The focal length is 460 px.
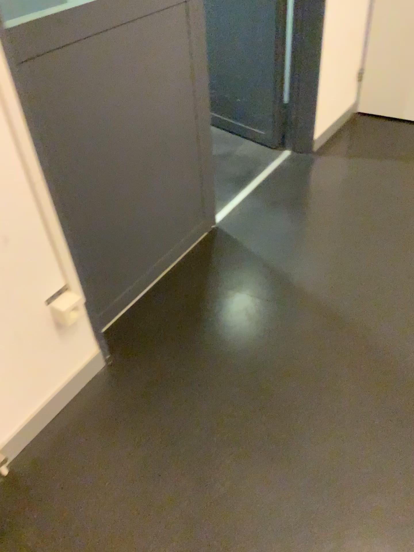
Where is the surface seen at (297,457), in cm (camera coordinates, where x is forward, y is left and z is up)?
(133, -26, -54)

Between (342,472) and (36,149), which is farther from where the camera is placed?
(342,472)

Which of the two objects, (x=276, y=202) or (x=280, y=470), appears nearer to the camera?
(x=280, y=470)

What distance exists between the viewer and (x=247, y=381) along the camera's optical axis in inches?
60.4

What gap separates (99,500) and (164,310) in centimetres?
74

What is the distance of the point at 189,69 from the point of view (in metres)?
1.71

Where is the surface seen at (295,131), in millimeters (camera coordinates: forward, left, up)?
(2654, -513, 796)

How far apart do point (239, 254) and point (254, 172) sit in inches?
29.0

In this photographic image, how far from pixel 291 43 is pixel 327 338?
5.32ft

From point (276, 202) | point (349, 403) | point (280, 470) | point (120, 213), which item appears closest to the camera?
point (280, 470)

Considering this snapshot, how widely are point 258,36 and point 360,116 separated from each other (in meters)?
1.01

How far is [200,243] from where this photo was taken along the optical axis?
2.13 metres

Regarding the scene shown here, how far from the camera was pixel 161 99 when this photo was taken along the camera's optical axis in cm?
165

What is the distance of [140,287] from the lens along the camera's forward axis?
1.89 m

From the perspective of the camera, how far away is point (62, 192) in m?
1.31

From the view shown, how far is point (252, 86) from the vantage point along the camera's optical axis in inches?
106

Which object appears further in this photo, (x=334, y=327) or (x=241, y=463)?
(x=334, y=327)

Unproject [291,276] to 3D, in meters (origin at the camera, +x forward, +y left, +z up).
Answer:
(1.92, -0.35, -0.02)

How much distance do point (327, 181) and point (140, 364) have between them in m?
1.47

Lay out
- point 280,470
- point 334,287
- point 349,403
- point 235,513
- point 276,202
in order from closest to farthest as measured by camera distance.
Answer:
1. point 235,513
2. point 280,470
3. point 349,403
4. point 334,287
5. point 276,202

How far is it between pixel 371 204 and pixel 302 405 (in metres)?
1.21

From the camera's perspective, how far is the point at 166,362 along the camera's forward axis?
162 centimetres

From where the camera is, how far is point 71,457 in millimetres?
1375
